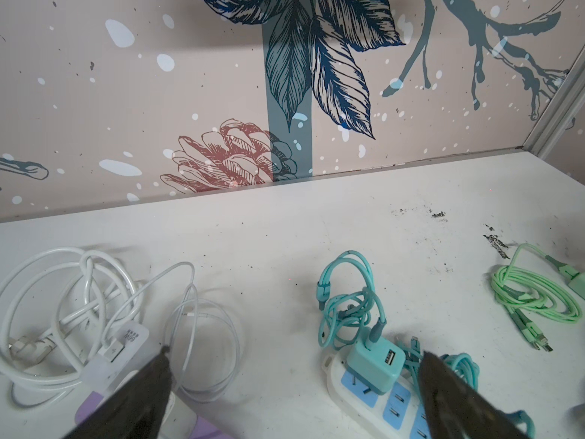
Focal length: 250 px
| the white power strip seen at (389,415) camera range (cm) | 22.2 |
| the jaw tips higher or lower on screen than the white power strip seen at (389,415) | higher |
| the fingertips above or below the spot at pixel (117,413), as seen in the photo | above |
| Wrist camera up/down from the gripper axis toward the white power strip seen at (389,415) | down |
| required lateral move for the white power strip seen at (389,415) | right |
